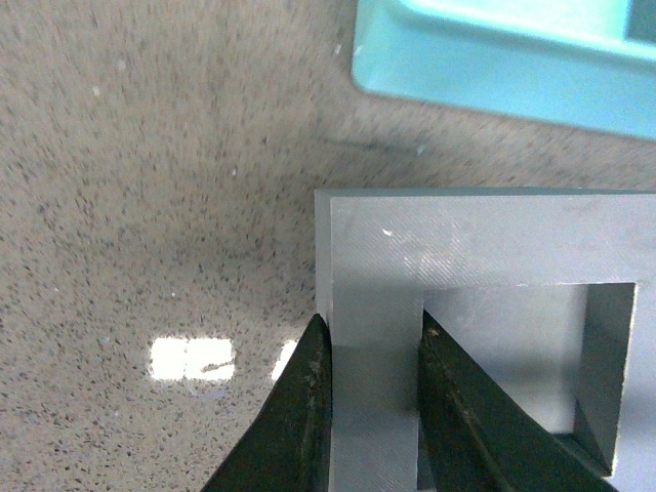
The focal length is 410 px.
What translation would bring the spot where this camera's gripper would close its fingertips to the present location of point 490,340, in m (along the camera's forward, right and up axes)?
(0.008, 0.034, -0.005)

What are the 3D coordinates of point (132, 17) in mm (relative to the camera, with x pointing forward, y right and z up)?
(225, -108, 130)

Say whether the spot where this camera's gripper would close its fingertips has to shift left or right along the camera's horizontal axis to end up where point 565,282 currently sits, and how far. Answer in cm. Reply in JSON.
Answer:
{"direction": "right", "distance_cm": 4.5}

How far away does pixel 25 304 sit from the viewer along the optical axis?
0.703ft

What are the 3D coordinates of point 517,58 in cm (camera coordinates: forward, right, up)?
(16.9, 7.9, 8.1)

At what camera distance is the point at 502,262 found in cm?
9.2

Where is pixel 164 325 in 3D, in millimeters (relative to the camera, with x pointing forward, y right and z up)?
(227, -90, -40)

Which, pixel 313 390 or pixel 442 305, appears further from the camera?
pixel 442 305

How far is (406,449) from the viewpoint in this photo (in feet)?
0.311

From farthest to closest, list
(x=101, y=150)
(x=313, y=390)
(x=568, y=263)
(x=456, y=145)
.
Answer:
(x=456, y=145) → (x=101, y=150) → (x=568, y=263) → (x=313, y=390)

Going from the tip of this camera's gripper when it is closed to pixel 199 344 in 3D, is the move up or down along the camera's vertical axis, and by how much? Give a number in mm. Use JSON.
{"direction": "down", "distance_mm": 34}

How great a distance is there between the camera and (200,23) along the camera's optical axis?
0.231 m

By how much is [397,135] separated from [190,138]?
0.400 ft

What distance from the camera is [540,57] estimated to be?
0.165m

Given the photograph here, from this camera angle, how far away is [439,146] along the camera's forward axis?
25.5cm

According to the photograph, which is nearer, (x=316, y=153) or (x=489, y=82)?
(x=489, y=82)

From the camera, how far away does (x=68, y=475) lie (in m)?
0.218

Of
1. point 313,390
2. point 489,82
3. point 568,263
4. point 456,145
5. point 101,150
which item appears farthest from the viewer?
point 456,145

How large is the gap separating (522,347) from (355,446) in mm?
54

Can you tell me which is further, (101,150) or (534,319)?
(101,150)

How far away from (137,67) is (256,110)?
2.69 inches

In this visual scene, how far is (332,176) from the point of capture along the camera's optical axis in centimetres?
24.3

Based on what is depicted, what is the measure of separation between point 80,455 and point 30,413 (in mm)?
35

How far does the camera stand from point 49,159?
217 millimetres

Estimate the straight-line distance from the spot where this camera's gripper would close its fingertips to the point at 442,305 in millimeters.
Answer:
21

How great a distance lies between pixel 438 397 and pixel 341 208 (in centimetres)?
4.3

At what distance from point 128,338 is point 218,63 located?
0.163 m
